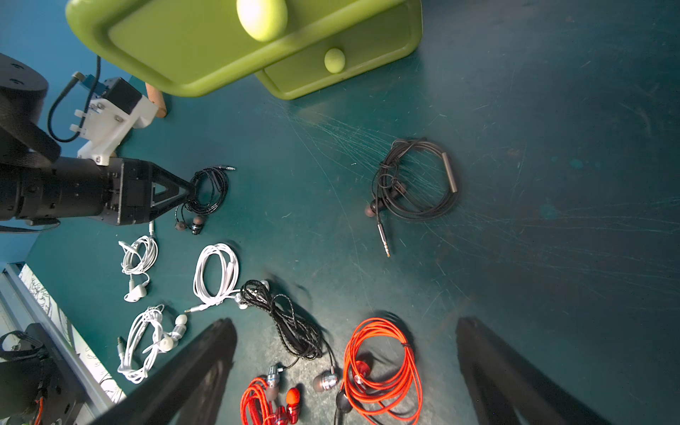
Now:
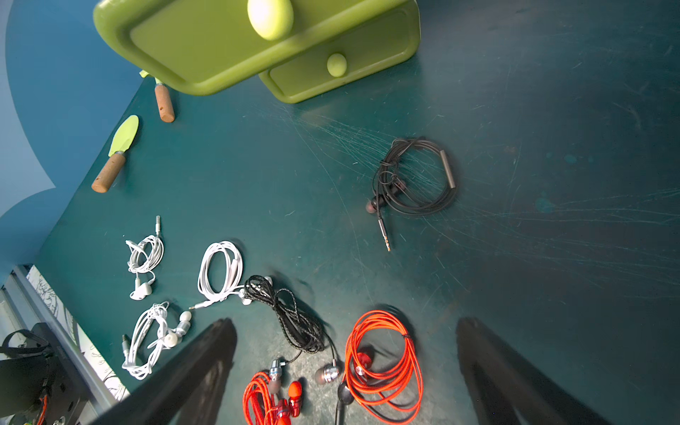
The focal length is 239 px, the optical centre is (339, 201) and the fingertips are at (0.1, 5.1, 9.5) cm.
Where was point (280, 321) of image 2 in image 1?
[277, 327]
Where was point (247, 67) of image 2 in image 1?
[239, 68]
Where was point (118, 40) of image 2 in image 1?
[95, 40]
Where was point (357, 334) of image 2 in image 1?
[356, 341]
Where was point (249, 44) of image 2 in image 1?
[241, 43]
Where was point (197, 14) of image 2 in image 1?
[182, 12]
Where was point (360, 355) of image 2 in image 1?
[359, 364]
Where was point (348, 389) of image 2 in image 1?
[346, 398]
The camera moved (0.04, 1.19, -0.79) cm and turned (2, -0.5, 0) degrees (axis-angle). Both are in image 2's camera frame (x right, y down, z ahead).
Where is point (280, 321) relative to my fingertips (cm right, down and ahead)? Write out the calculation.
Same point in image 1: (277, 327)
Lens distortion: small
Corrected for the turn = (277, 327) rotated by (-2, 0.5, 0) degrees = (278, 338)
Parallax in y = 338 - 321 = 17 px
Pixels from centre = 338 - 201 = 137 px
Depth = (focal length · move down - pixels from centre · move ahead) / parallax = (239 · 1.19 - 137 · (-0.79)) / 17 = (284.41 - (-108.23)) / 17 = 392.64 / 17 = 23.1 cm
Right of the camera ≈ -5.7 cm
Down from the camera ≈ 10.8 cm
Offset = (right, down, depth) - fingertips = (-5.7, 10.8, 23.1) - (0.1, 5.1, 9.5) = (-5.8, 5.7, 13.6) cm
If I closed now, would that point be between the fingertips? no
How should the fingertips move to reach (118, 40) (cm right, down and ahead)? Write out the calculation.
Same point in image 1: (95, 40)
Lens distortion: small
Corrected for the turn = (95, 40) rotated by (-2, 0.5, 0) degrees = (105, 53)
Parallax in x = 105 - 118 = -13 px
Pixels from centre = 105 - 339 = -234 px
Depth = (focal length · move right - pixels from centre · move ahead) / parallax = (239 · 0.04 - (-234) · (-0.79)) / (-13) = (9.56 - 184.86) / (-13) = -175.3 / (-13) = 13.5 cm
Right of the camera ≈ -12.6 cm
Down from the camera ≈ -8.5 cm
Offset = (right, down, depth) - fingertips = (-12.6, -8.5, 13.5) - (0.1, 5.1, 9.5) = (-12.7, -13.6, 4.0) cm
If I closed now, would that point be between the fingertips? no
